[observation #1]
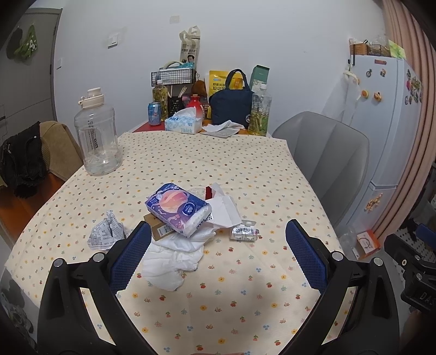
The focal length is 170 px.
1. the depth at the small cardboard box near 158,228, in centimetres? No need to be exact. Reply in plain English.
It's 21 centimetres away.
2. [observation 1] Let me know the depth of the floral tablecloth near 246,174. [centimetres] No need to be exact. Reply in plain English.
I'd say 42 centimetres.
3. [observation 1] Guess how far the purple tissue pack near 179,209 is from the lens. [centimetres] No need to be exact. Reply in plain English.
Depth: 20 centimetres.
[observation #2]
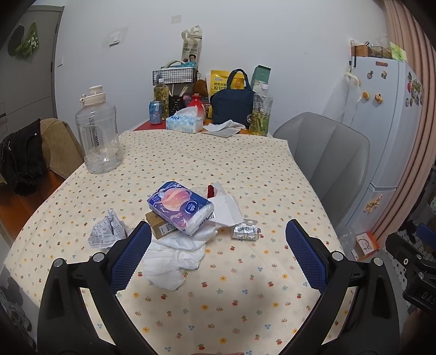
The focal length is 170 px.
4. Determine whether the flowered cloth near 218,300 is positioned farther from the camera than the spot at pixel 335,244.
no
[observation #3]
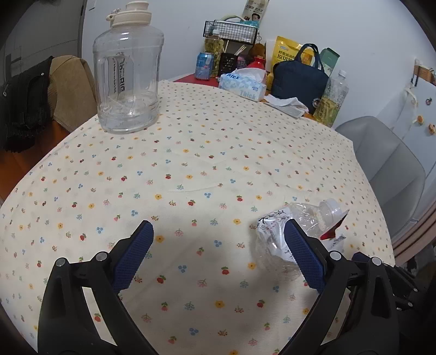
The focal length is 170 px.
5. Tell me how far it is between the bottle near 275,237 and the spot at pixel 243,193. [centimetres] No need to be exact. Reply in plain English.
Estimated: 8 centimetres.
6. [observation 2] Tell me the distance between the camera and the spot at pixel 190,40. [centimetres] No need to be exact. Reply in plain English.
That's 73 centimetres.
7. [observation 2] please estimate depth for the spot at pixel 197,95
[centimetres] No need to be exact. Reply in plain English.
Approximately 74 centimetres.
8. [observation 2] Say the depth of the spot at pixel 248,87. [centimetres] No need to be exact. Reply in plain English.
Close to 76 centimetres.
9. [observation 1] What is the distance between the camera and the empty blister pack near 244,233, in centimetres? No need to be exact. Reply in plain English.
About 24 centimetres from the camera.
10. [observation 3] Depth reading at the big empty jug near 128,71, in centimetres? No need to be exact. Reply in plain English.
Depth: 19 centimetres.
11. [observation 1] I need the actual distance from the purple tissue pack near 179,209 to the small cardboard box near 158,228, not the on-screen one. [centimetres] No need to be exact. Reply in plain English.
Close to 4 centimetres.
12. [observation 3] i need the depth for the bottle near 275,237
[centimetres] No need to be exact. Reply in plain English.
Depth: 14 centimetres.
